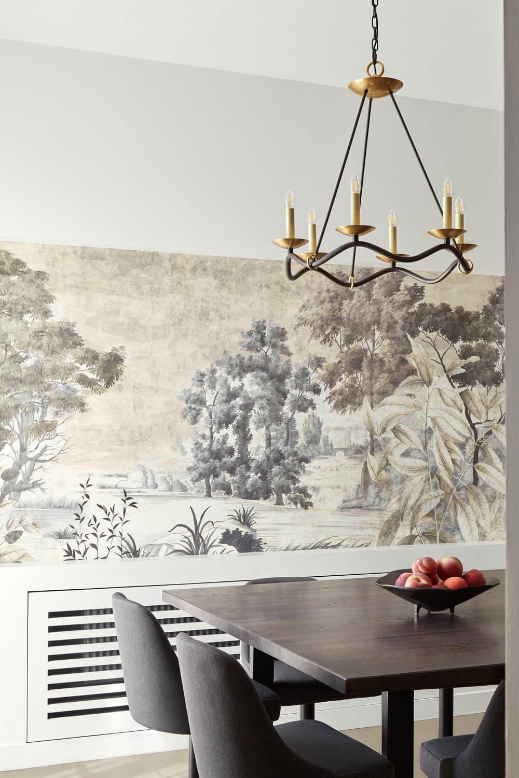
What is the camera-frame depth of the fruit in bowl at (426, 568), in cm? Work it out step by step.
Opposite edges: (412, 567), (437, 567)
Physical size parallel to the image plane ≈ 7.9 cm
Apparent size = 437 - 412 = 25 px
Focal length ≈ 770 px
Distance from the camera = focal length * physical size / apparent size = 770 * 7.9 / 25 = 243.3 cm
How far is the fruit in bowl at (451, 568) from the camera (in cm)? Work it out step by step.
Opposite edges: (437, 568), (463, 568)
Physical size parallel to the image plane ≈ 8.1 cm
Apparent size = 463 - 437 = 26 px
Distance from the camera = focal length * physical size / apparent size = 770 * 8.1 / 26 = 239.9 cm
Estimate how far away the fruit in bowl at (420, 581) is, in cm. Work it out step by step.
Opposite edges: (404, 584), (432, 584)
Physical size parallel to the image plane ≈ 8.5 cm
Apparent size = 432 - 404 = 28 px
Distance from the camera = focal length * physical size / apparent size = 770 * 8.5 / 28 = 233.8 cm
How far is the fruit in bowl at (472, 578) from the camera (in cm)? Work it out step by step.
Opposite edges: (463, 578), (485, 578)
Physical size parallel to the image plane ≈ 6.8 cm
Apparent size = 485 - 463 = 22 px
Distance from the camera = focal length * physical size / apparent size = 770 * 6.8 / 22 = 238.0 cm
